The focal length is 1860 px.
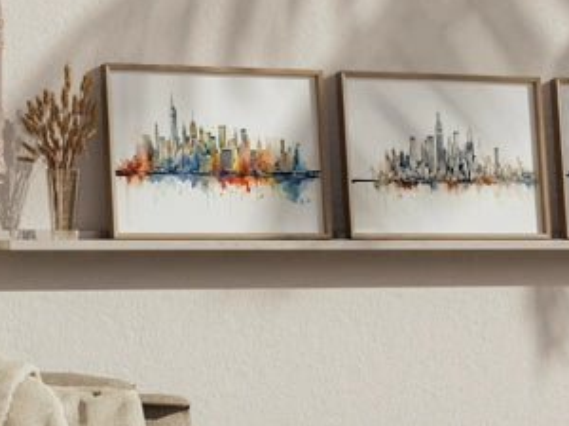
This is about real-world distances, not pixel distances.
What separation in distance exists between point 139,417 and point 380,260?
4.44 feet

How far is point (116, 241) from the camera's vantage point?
15.1 feet

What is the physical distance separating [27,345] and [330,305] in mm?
792

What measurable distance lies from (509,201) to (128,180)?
3.38 ft

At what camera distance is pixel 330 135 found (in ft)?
16.2

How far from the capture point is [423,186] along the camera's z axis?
16.1 ft

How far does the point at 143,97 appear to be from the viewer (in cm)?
472

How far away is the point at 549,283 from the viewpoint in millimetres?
5044

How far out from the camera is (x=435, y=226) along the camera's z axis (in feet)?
16.1

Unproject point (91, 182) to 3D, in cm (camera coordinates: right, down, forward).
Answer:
(-48, -8, 471)

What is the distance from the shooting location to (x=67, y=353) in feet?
15.3

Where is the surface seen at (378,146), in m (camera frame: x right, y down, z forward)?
(0.25, -0.17, 4.88)

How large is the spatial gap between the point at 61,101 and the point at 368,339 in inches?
40.0

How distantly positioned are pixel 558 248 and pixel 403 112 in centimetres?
55

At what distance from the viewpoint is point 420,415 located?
16.1ft

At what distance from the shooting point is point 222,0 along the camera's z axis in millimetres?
4827

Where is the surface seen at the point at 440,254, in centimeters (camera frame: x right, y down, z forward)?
(42, 11, 496)

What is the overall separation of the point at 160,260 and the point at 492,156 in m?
0.94
